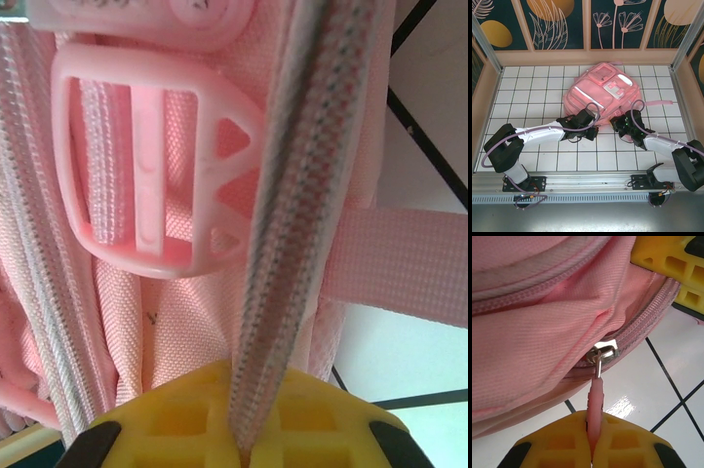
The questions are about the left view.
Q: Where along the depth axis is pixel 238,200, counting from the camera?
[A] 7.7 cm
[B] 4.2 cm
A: A
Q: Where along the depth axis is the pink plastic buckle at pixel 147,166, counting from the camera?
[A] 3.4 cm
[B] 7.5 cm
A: B
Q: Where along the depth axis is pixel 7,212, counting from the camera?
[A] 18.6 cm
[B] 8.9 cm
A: B
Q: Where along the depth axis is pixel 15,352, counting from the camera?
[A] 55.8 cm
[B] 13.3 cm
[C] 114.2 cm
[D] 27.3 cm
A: B
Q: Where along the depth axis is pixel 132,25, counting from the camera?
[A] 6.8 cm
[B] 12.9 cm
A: A
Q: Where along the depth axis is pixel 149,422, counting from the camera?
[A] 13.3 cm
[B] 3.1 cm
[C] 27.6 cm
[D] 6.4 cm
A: D
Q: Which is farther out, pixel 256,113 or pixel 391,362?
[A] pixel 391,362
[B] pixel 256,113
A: A
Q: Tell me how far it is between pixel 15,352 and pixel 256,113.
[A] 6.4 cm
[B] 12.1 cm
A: B
